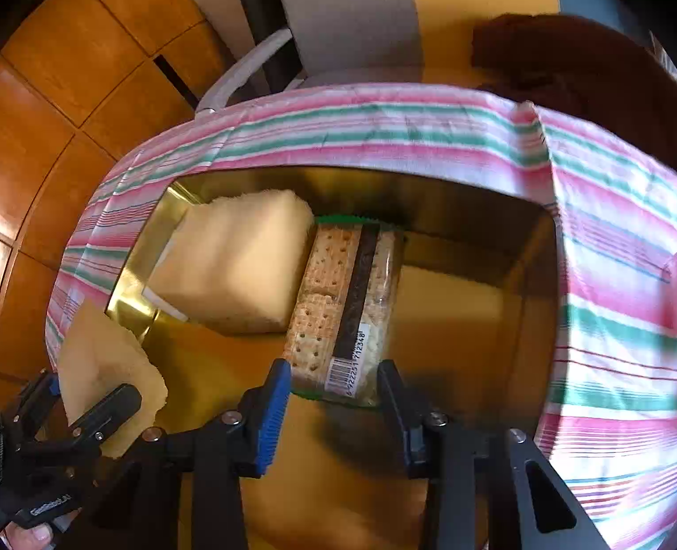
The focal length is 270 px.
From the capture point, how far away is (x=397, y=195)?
138mm

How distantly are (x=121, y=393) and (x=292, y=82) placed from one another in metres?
0.955

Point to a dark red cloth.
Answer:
(576, 58)

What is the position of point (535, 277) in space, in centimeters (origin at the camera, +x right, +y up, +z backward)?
(9.7, 0.0, -10.9)

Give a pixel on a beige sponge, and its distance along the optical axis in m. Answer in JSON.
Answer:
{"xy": [240, 267], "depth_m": 0.130}

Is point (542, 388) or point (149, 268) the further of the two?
point (149, 268)

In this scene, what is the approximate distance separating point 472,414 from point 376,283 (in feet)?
0.290

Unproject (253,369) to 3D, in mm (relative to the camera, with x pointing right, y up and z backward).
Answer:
(-55, -61, -164)

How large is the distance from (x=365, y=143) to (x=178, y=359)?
236 mm

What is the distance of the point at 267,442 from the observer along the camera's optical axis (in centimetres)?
7.1

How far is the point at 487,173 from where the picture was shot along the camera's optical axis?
17.0 cm

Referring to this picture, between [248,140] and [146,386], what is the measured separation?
0.870 ft

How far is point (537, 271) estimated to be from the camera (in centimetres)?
10.7

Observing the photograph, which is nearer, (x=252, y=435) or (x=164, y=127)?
(x=252, y=435)

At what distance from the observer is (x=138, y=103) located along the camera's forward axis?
60.8cm

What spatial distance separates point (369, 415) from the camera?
0.134 m

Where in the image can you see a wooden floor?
[67, 115]

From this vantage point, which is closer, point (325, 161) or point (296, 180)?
point (296, 180)

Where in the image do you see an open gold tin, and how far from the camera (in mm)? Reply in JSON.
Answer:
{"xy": [466, 196], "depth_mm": 117}

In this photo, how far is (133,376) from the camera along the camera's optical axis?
0.116 m

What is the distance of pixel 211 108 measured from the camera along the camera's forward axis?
448 millimetres
